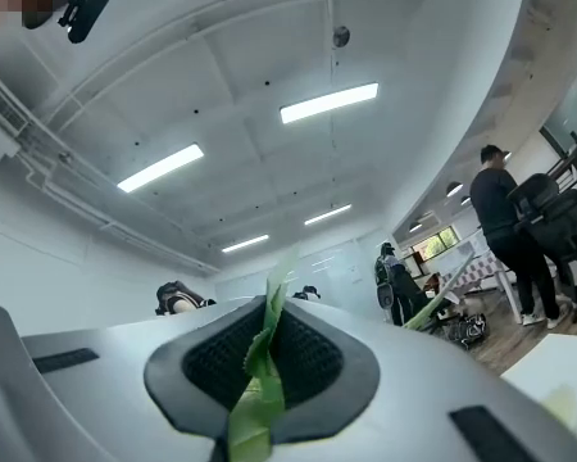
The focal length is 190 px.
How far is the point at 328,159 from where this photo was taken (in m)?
4.10

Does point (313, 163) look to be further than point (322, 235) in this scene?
No

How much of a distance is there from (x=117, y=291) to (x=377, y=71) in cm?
570.0

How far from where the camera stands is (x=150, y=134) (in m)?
2.19

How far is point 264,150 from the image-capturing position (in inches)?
130.24

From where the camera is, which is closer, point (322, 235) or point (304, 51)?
point (304, 51)

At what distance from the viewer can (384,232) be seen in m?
5.43

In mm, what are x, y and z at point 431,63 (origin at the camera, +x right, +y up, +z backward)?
(2198, 2320, -1865)

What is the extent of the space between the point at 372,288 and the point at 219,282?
14.483 ft

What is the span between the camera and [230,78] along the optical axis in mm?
1922

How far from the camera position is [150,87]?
161.4 centimetres

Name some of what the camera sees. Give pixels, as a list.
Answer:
- green leaf (258,379)

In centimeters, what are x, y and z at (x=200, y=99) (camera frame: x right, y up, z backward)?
(-115.8, 172.3, -203.3)

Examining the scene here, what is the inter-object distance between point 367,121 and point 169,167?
11.762ft

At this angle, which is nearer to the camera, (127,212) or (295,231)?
(127,212)

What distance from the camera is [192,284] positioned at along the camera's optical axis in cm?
489.3

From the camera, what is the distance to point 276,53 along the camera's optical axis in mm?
1786

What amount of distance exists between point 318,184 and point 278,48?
3.42 m
